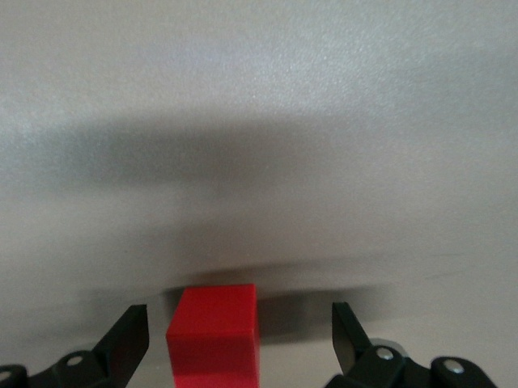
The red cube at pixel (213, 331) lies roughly 0.040m from the fingertips.
